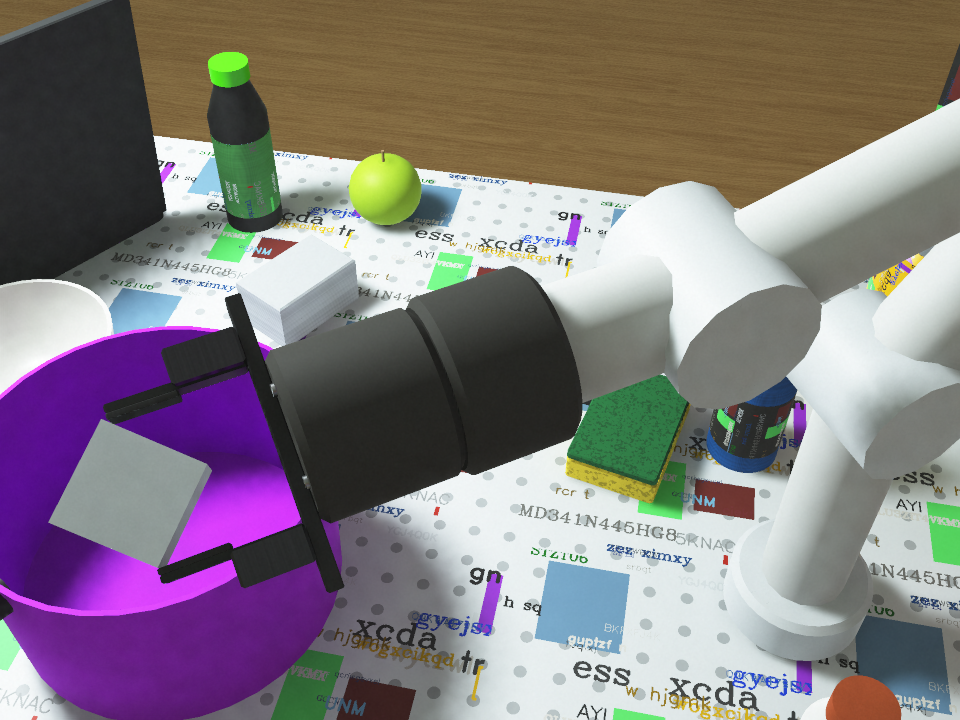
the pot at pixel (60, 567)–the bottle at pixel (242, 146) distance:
353mm
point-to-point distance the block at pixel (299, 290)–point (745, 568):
371mm
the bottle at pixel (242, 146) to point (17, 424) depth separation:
214mm
